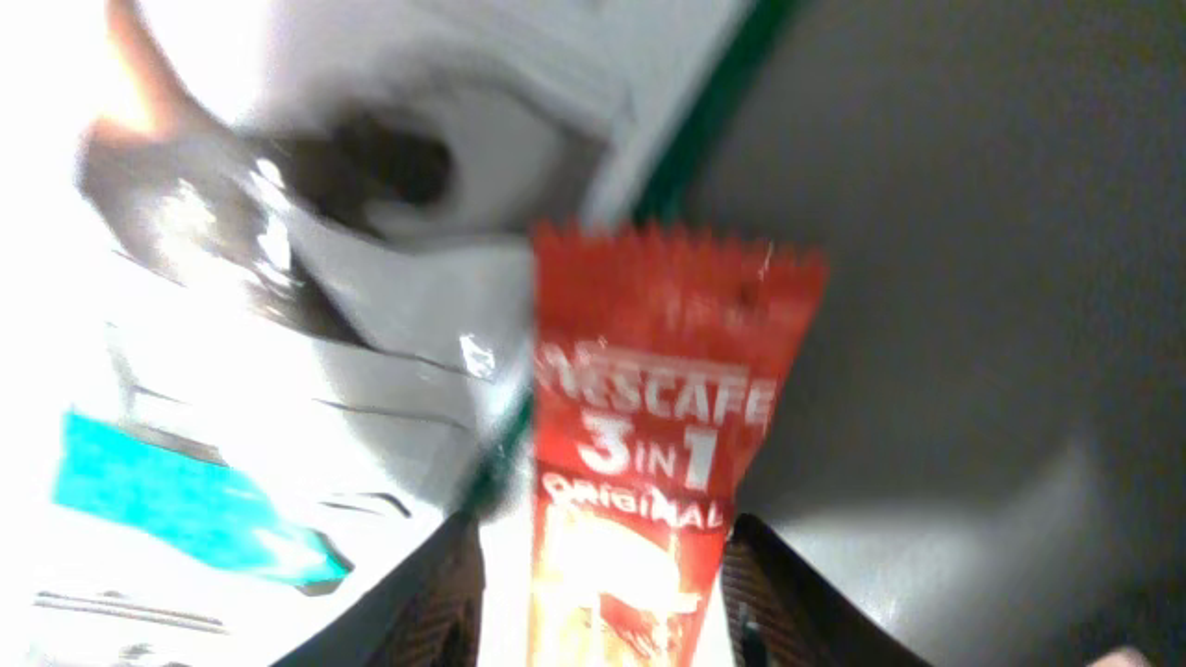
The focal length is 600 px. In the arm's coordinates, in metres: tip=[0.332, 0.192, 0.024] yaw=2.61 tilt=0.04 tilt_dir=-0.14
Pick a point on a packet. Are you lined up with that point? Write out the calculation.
Packet: pixel (673, 312)
Going straight down, the gripper lands at: (590, 547)
Gap right in the picture ≈ 0.010 m
Gap up in the picture ≈ 0.043 m
Picture right, in the arm's axes = (cos(yaw), sin(yaw)) = (cos(2.61), sin(2.61)) = (-0.862, 0.507)
Picture up, in the arm's axes = (-sin(yaw), cos(yaw)) = (-0.507, -0.862)
Move = gap right × picture right + gap up × picture up = 0.010 × (-0.862, 0.507) + 0.043 × (-0.507, -0.862) = (-0.030, -0.032) m
Target = tip + move = (0.332, 0.192) + (-0.030, -0.032) = (0.302, 0.160) m
Distance to move = √((-0.030)² + (-0.032)²) = 0.044 m
Lined up (within 0.02 m)? 0.044 ≥ 0.02, so no
